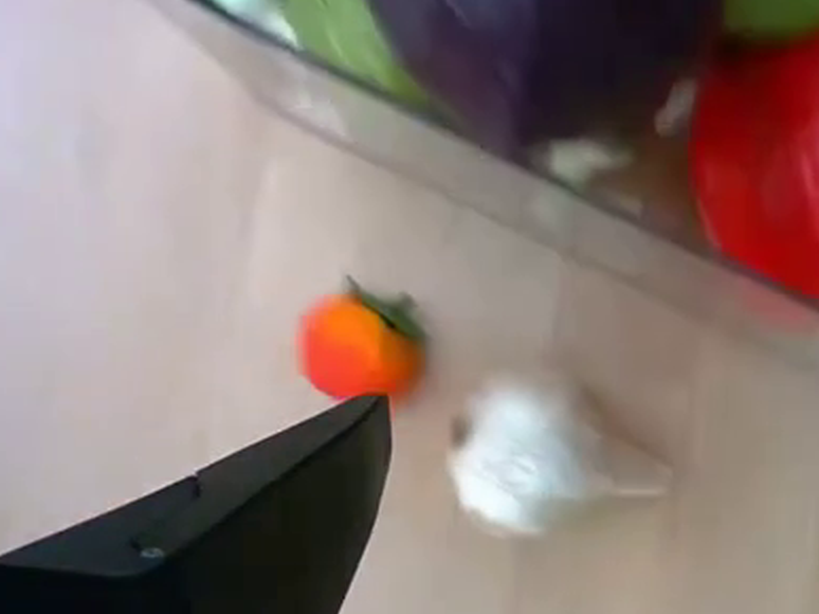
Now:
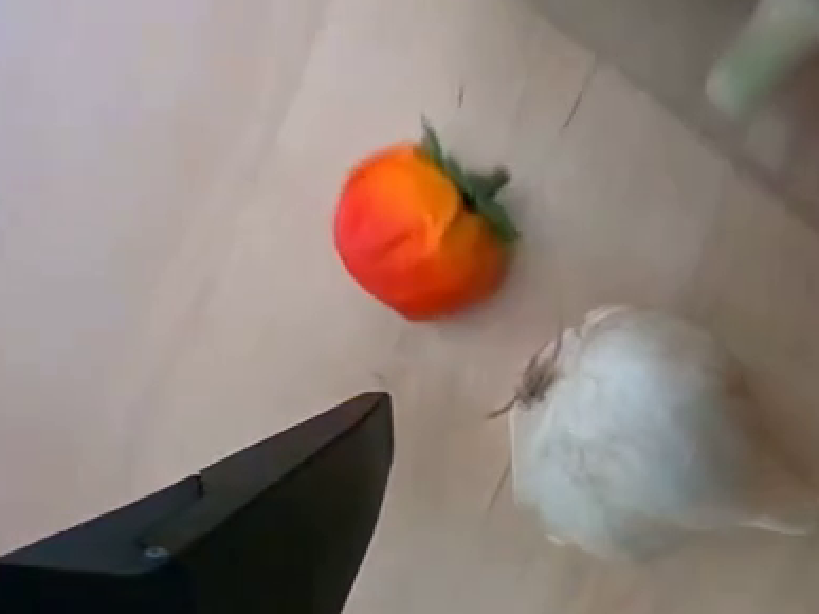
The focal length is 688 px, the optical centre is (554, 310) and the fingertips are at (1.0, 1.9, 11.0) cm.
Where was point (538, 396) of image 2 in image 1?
[462, 440]
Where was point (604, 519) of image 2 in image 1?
[521, 507]
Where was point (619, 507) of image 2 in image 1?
[529, 497]
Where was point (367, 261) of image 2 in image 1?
[327, 374]
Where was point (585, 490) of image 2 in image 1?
[506, 491]
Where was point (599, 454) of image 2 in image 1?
[510, 466]
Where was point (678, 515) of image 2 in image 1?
[568, 495]
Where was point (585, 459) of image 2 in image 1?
[501, 471]
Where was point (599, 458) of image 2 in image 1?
[510, 468]
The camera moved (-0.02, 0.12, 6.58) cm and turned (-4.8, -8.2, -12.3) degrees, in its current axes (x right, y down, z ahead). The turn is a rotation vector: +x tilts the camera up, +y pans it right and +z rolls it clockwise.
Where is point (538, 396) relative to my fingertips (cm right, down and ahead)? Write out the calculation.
Same point in image 1: (462, 440)
Lens distortion: small
Without the rotation = (462, 440) rotated by (4.8, 8.2, 12.3) degrees = (542, 369)
Disparity in y = 369 - 396 = -27 px
Pixels from centre = 369 - 310 = 59 px
Depth = (focal length * move down - pixels from centre * move ahead) / disparity = (688 * 0.12 - 59 * 6.58) / (-27) = (82.56 - 388.22) / (-27) = -305.66 / (-27) = 11.3 cm
Right of the camera = (x - centre x) * depth / focal length = (538 - 554) * 11.3 / 688 = -0.3 cm
Down from the camera = (y - centre y) * depth / focal length = (396 - 310) * 11.3 / 688 = 1.4 cm
Offset = (right, down, depth) - fingertips = (-0.3, 1.4, 11.3) - (1.0, 1.9, 11.0) = (-1.3, -0.5, 0.3) cm
Between the fingers? yes
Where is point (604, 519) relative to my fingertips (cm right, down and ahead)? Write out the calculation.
Same point in image 1: (521, 507)
Lens distortion: small
Without the rotation = (521, 507) rotated by (4.8, 8.2, 12.3) degrees = (584, 445)
Disparity in y = 445 - 519 = -74 px
Pixels from centre = 445 - 310 = 135 px
Depth = (focal length * move down - pixels from centre * move ahead) / disparity = (688 * 0.12 - 135 * 6.58) / (-74) = (82.56 - 888.3) / (-74) = -805.74 / (-74) = 10.9 cm
Right of the camera = (x - centre x) * depth / focal length = (604 - 554) * 10.9 / 688 = 0.8 cm
Down from the camera = (y - centre y) * depth / focal length = (519 - 310) * 10.9 / 688 = 3.3 cm
Offset = (right, down, depth) - fingertips = (0.8, 3.3, 10.9) - (1.0, 1.9, 11.0) = (-0.2, 1.4, -0.1) cm
Between the fingers? maybe
